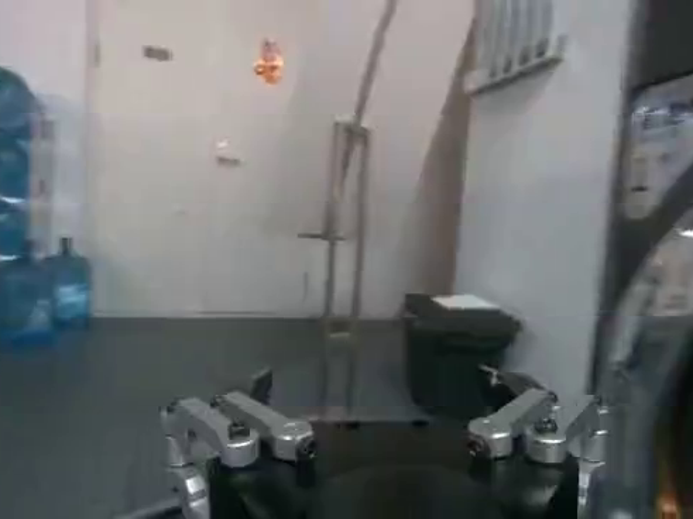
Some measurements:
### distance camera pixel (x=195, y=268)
approximately 128.8 in

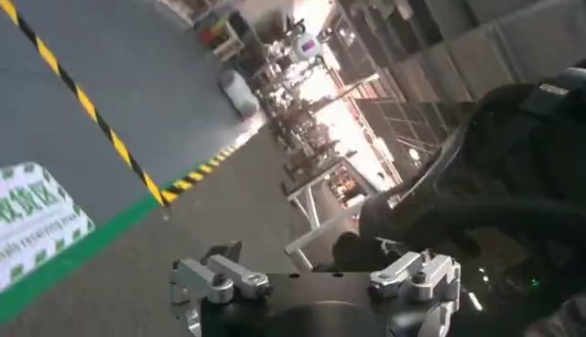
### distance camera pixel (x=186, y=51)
approximately 127.5 in

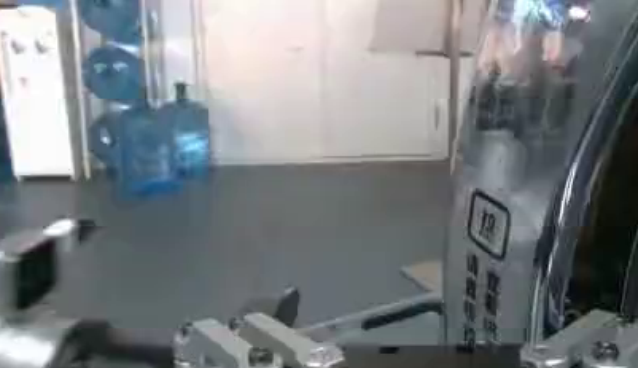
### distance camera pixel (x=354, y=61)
approximately 130.1 in

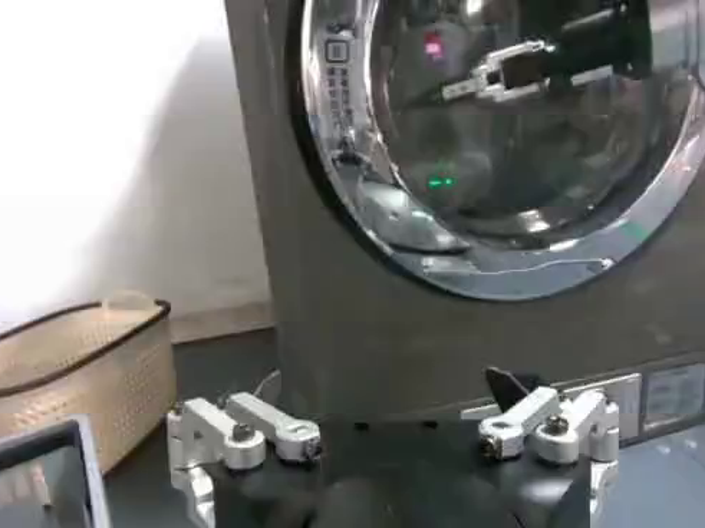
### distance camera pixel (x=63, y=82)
approximately 49.9 in

